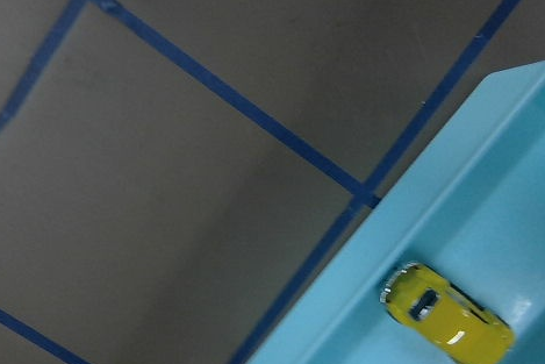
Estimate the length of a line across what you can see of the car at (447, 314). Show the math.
Physical span ~ 4.3 cm
Endpoints: (429, 340), (463, 293)
Span in the image = sqrt((463 - 429)**2 + (340 - 293)**2) = 58 px
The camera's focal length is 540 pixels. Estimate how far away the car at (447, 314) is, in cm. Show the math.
Depth = focal length * physical span / span in the image = 540 * 4.3 / 58 = 40.0 cm
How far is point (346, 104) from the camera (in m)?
0.381
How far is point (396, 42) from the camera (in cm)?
37.2
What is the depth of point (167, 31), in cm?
36.8
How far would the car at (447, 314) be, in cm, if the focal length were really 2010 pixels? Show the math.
Depth = focal length * physical span / span in the image = 2010 * 4.3 / 58 = 149.0 cm
